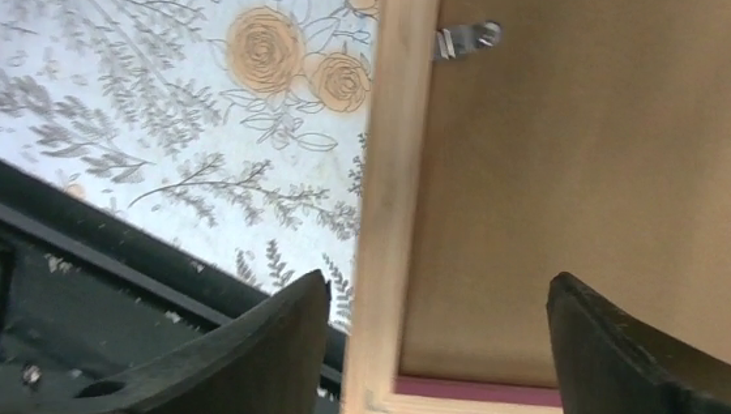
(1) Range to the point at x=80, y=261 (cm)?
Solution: 33.8 centimeters
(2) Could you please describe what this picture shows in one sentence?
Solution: A pale wooden frame with a brown board inside it and a small metal fitting near the top lies over a white surface printed with flowers and leaves, with two dark gripper fingers at the bottom of the view.
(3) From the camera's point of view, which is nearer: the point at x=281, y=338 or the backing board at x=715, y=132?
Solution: The point at x=281, y=338
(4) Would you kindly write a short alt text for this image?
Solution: Gripper fingers above a wooden frame with a brown panel on a floral-patterned surface.
